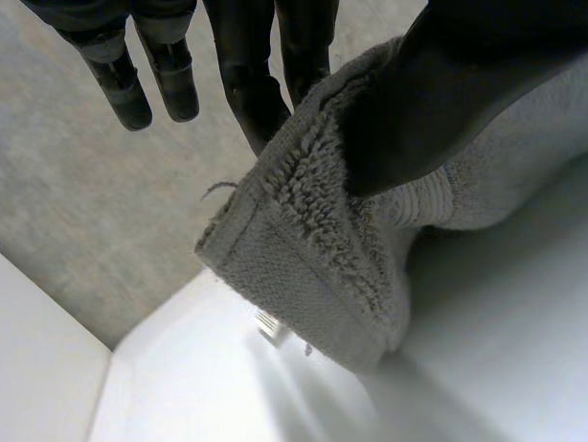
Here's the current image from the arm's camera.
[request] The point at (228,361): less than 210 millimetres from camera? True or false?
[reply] false
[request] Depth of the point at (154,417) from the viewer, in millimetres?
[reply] roughly 381 millimetres
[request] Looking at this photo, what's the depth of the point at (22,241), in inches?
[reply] roughly 23.5 inches
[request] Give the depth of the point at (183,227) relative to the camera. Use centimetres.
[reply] roughly 67.3 centimetres
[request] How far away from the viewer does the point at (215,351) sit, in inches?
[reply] roughly 16.2 inches
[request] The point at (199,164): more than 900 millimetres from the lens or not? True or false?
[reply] false
